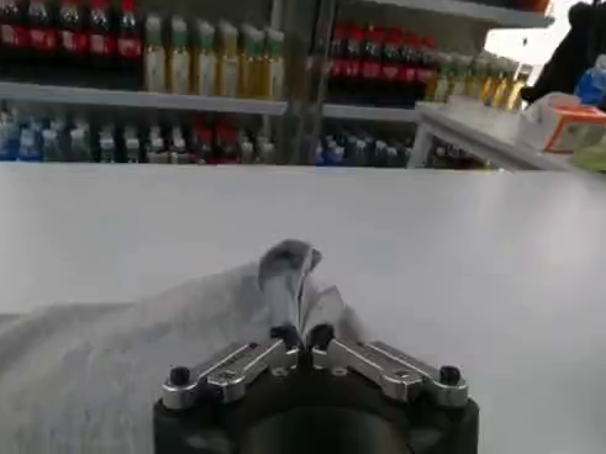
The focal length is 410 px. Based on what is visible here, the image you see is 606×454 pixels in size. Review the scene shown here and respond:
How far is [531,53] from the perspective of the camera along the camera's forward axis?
5.421 feet

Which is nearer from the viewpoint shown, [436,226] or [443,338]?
[443,338]

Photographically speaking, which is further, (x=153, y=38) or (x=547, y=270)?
(x=153, y=38)

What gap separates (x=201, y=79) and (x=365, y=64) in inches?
21.45

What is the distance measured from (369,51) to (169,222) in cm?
117.0

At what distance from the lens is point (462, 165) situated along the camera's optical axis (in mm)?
1674

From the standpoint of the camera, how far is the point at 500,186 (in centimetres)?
67.0

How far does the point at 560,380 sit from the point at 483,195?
0.36 m

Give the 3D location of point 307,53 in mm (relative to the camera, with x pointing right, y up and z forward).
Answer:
(12, 494, 1168)

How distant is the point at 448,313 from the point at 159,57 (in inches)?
43.68

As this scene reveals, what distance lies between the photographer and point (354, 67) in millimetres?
1361

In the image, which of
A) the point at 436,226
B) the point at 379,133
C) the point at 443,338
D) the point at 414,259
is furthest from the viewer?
the point at 379,133

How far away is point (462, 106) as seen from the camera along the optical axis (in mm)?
1225

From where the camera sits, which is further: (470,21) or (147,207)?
(470,21)

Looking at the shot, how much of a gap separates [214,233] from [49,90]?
96.5cm

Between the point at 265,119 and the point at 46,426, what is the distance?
1364 mm

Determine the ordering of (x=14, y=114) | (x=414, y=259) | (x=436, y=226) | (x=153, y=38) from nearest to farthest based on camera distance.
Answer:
1. (x=414, y=259)
2. (x=436, y=226)
3. (x=153, y=38)
4. (x=14, y=114)

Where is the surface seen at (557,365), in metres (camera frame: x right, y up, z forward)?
(0.188, -0.103, 0.311)

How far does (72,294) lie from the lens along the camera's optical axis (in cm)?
28.8

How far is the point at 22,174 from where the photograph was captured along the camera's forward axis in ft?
1.45

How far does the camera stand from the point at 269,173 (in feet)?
1.85

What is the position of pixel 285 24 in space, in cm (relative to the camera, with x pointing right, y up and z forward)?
(-6.6, 75.1, 151.0)

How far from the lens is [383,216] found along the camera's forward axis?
498 mm
